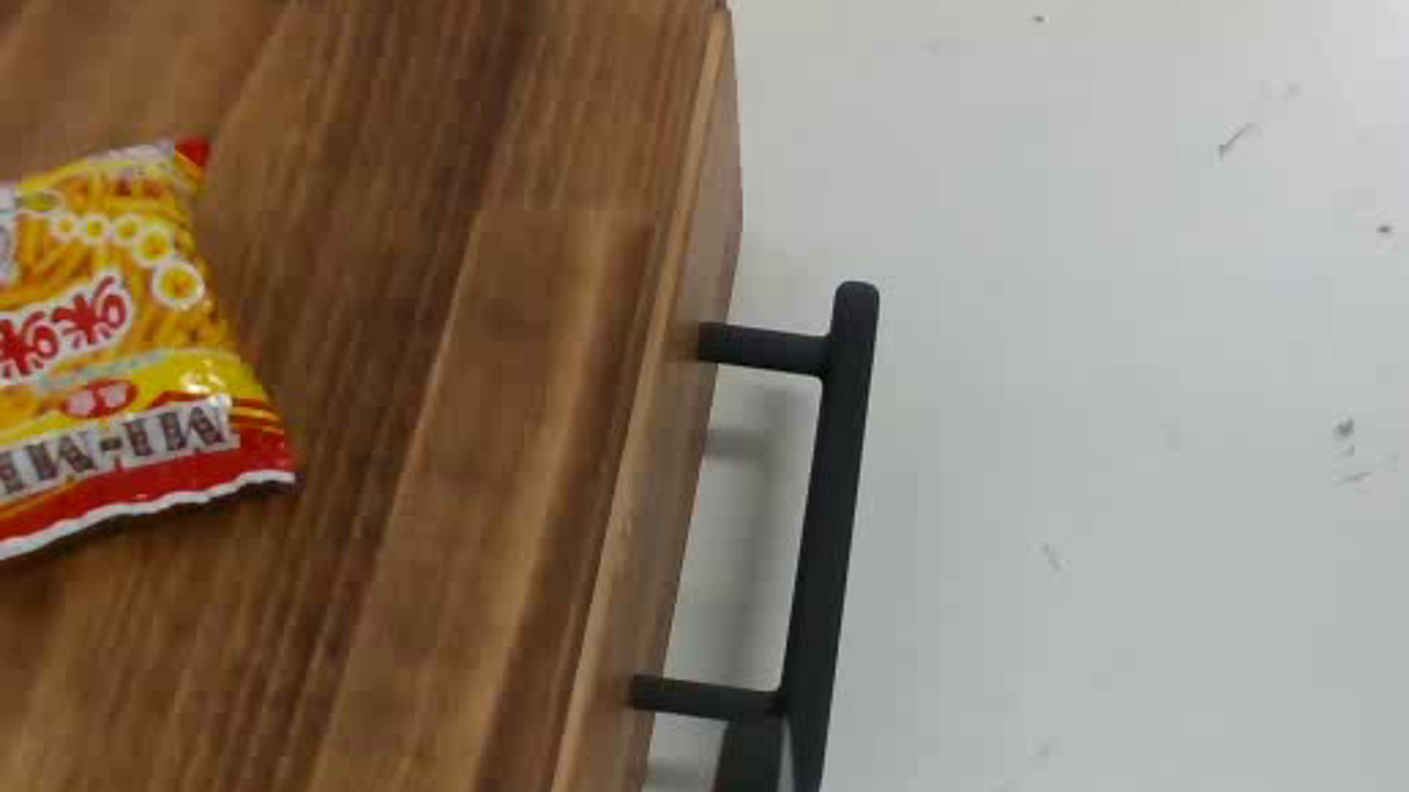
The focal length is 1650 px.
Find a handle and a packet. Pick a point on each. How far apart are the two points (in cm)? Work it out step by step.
Handle: pixel (828, 539), depth ≈ 48.3 cm
Packet: pixel (113, 359), depth ≈ 38.3 cm
Gap across the image ≈ 16.6 cm
Depth gap = 48.3 − 38.3 = 10.0 cm
Total distance = √(gap across the image² + depth gap²) = √(16.6² + 10.0²) = 19.4 cm
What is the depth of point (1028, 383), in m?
0.58
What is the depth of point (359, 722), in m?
0.37
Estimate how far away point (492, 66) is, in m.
0.47
